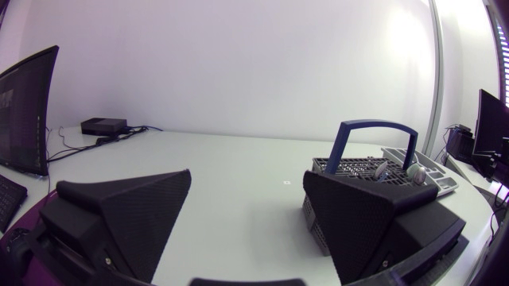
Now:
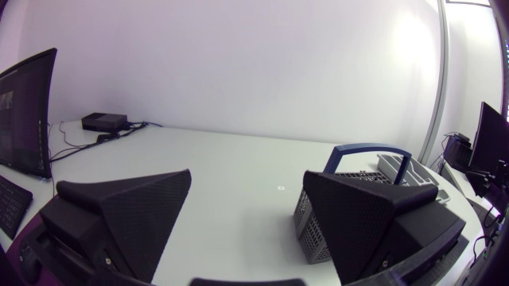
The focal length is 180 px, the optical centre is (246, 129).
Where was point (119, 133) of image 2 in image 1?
[119, 136]
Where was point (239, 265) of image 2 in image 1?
[247, 261]
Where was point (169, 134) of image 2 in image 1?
[169, 137]
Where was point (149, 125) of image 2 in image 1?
[149, 129]
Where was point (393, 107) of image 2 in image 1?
[392, 103]
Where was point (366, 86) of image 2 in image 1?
[364, 84]
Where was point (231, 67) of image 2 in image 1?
[229, 69]
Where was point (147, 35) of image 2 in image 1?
[146, 39]
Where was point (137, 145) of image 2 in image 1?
[136, 147]
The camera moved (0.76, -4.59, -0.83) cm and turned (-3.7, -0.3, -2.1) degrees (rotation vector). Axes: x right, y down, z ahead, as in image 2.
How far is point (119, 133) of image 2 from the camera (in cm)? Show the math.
Same point in image 1: (119, 136)
Lens distortion: too large to triangulate
Estimated depth ≈ 64.3 cm
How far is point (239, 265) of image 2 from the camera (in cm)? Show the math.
Same point in image 1: (247, 261)
Lens distortion: too large to triangulate
Estimated depth ≈ 24.3 cm
